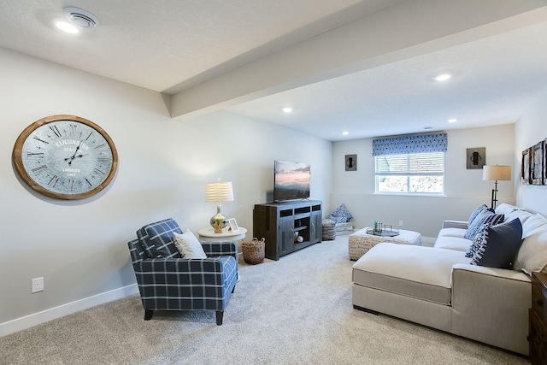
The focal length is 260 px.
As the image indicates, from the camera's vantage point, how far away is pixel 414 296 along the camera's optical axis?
2.21 meters

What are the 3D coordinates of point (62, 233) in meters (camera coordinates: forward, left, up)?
(2.45, 1.98, -0.48)

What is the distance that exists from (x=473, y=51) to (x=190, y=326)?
10.9 ft

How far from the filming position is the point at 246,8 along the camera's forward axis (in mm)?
1629

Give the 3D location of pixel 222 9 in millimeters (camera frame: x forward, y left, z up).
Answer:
(1638, 321, 1089)

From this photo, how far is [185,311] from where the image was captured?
250 centimetres

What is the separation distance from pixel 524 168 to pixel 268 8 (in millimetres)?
4294

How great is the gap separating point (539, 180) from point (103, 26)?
14.7 ft

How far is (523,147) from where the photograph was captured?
394 cm

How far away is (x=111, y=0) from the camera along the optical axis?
1.56 m

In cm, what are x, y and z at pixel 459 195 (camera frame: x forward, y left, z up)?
(520, -372, -26)

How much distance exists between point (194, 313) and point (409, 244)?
120 inches

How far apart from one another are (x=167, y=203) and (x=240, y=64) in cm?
188

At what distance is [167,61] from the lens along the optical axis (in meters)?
2.35

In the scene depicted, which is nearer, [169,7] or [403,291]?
[169,7]

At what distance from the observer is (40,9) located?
163 centimetres

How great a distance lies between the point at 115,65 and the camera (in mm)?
2428

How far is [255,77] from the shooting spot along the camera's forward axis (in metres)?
2.32

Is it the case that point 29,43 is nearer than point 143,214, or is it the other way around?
point 29,43

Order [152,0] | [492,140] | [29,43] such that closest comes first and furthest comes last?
[152,0] < [29,43] < [492,140]

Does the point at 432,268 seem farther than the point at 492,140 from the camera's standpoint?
No

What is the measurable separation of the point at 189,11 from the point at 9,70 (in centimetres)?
174

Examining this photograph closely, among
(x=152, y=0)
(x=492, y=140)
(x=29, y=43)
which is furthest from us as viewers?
(x=492, y=140)
